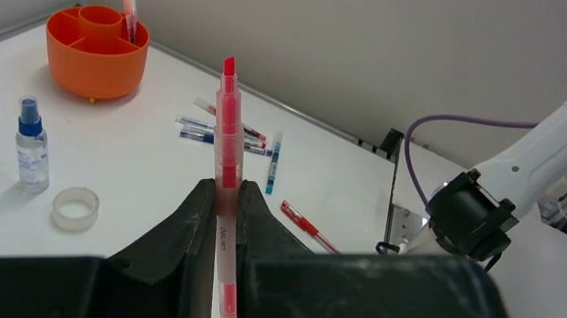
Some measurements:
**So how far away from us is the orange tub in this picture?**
55.9 cm

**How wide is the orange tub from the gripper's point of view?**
13.8 cm

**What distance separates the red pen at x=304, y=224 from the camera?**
54.7 cm

